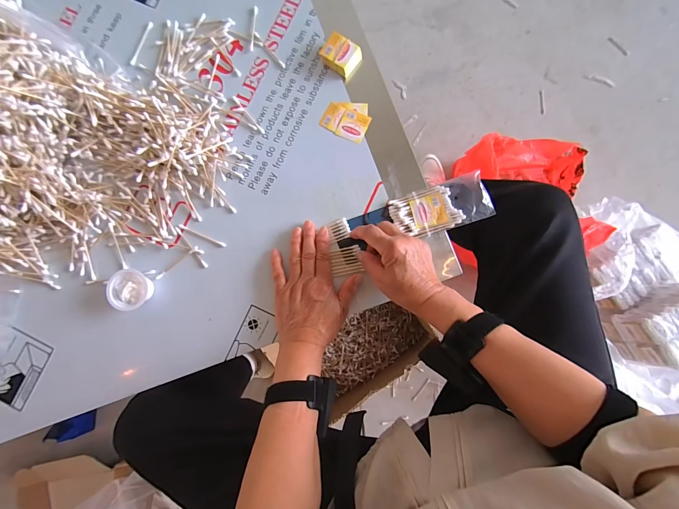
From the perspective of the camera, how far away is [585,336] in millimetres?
369

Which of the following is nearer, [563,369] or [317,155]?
[563,369]

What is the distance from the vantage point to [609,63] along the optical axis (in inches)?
35.69

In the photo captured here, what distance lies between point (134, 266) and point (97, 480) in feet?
2.890

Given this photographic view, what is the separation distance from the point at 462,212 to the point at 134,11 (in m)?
0.582

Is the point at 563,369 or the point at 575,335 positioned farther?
the point at 575,335

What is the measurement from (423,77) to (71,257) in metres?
0.964

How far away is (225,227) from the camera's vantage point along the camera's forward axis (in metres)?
0.442

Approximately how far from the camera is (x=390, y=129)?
0.446 meters

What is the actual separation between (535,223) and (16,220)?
2.254 ft

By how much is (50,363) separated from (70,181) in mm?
254

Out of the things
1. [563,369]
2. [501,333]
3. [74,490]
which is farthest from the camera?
[74,490]

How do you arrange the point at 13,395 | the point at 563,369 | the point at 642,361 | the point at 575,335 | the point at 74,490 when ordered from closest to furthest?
the point at 563,369
the point at 575,335
the point at 13,395
the point at 642,361
the point at 74,490

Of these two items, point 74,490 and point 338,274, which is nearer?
point 338,274

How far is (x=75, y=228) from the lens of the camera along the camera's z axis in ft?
1.413

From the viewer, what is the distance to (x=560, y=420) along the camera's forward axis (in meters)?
0.256

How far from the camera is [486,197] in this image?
1.367 ft

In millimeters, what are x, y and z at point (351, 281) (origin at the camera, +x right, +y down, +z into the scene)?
(16, 36, 414)

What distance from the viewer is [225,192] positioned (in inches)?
17.43

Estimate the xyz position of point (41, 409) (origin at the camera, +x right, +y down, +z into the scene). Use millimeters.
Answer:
(-410, 213, 428)

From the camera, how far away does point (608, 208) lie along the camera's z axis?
803 millimetres

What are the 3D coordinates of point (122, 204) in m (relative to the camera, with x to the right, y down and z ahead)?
(-0.311, -0.072, 0.446)

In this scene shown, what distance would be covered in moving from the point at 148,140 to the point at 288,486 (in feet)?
1.456
